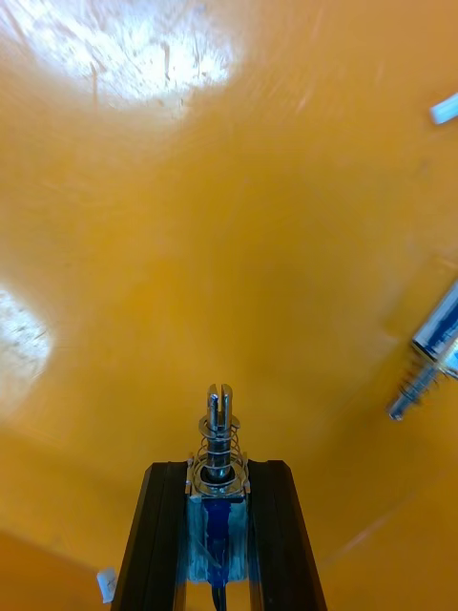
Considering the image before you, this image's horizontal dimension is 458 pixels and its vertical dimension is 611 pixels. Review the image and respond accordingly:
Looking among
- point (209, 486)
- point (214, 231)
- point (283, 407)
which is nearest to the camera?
point (209, 486)

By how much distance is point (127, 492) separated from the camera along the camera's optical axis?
0.155 m

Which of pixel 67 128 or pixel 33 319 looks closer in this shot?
pixel 67 128

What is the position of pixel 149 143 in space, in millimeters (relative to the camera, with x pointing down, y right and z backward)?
(-43, -20, -105)

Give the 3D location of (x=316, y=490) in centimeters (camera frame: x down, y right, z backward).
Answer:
(8.2, 4.1, -15.7)

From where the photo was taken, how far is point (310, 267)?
0.392ft

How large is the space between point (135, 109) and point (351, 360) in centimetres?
10.6

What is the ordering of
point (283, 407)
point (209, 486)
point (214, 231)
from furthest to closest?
point (283, 407) → point (214, 231) → point (209, 486)

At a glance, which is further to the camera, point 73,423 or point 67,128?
point 73,423

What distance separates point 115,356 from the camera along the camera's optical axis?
130 mm

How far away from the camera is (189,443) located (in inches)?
5.73

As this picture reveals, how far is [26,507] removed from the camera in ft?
0.516

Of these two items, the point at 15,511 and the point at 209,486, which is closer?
the point at 209,486

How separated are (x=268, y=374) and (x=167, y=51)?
0.104 meters

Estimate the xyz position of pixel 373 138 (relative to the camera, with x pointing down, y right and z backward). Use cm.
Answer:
(-4.5, 4.4, -10.5)

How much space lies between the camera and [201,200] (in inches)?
4.37

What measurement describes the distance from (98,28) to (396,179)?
0.091 metres

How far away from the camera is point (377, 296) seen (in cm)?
12.4

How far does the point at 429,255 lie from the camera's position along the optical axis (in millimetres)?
119

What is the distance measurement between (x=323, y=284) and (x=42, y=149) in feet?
0.306

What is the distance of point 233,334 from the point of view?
0.420ft

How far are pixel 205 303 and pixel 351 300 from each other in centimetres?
4.8

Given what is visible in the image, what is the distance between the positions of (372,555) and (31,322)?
17.0 cm
